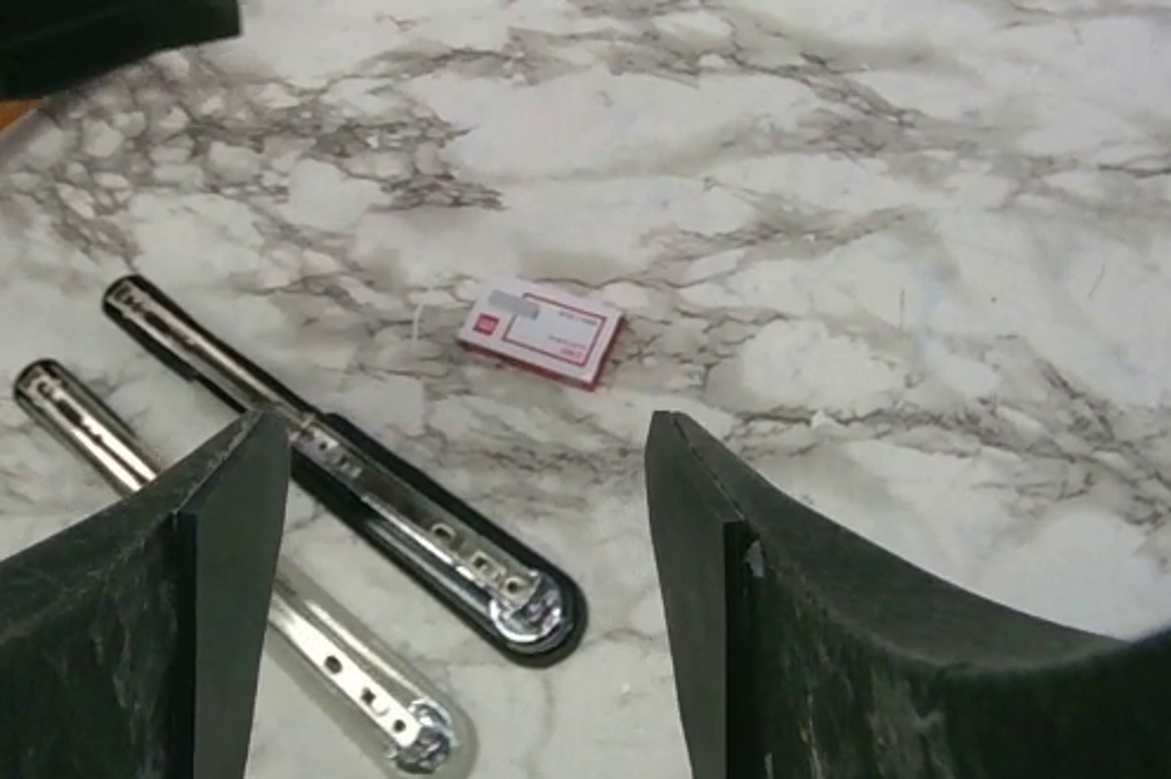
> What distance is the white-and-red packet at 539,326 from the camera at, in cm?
about 47.7 centimetres
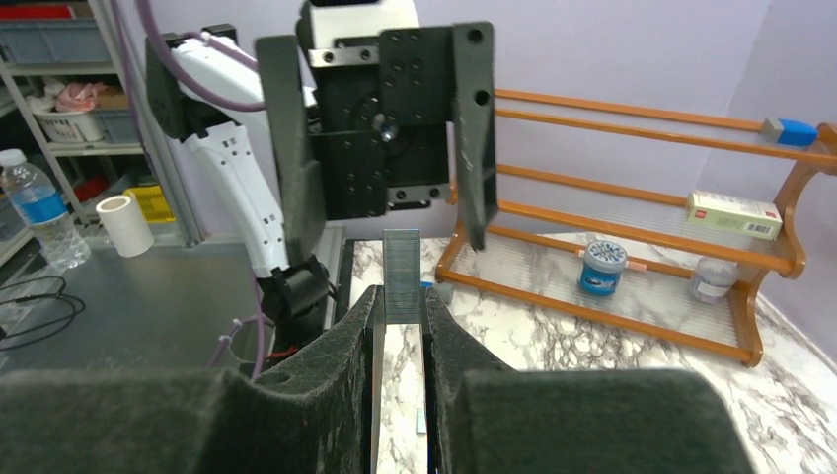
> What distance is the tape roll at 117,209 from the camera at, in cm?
about 77.7 centimetres
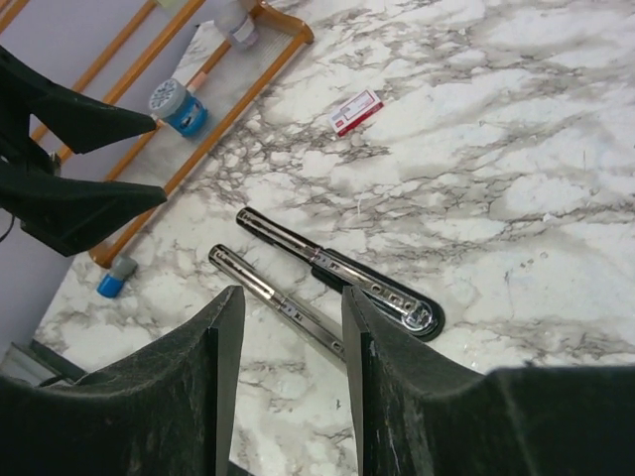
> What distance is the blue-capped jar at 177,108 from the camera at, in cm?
about 66.4 centimetres
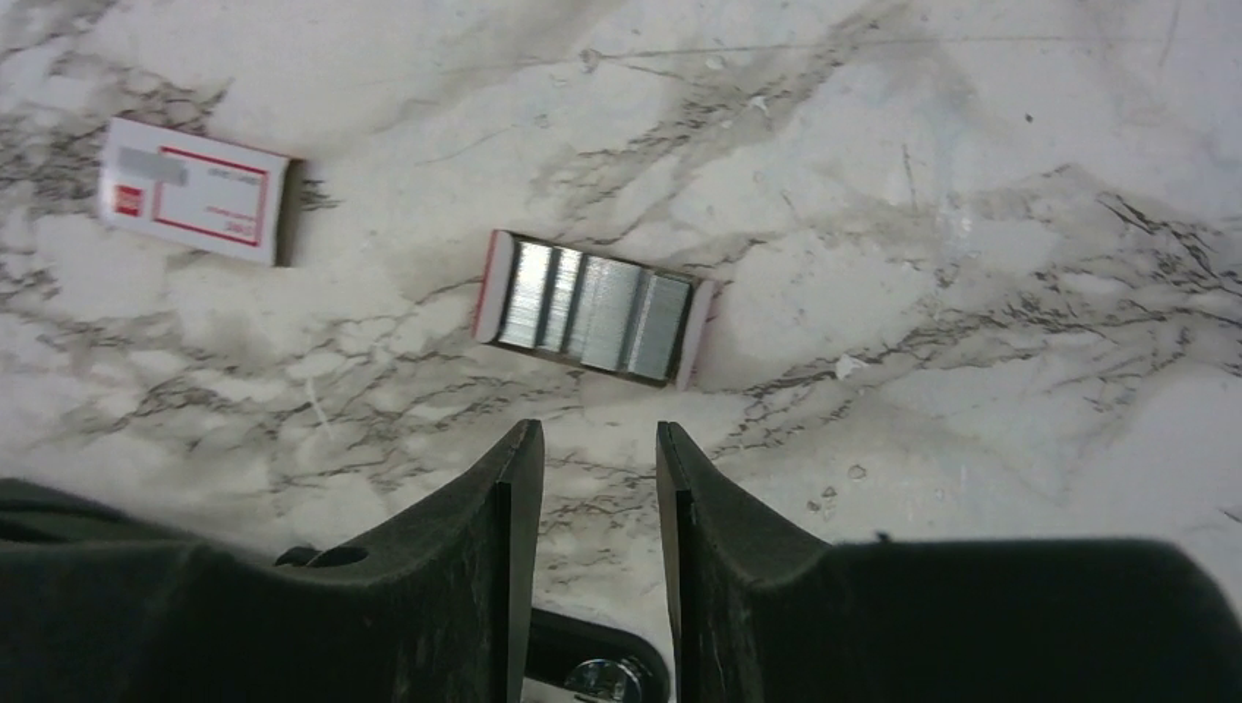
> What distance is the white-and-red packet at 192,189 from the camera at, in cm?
about 22.2 centimetres
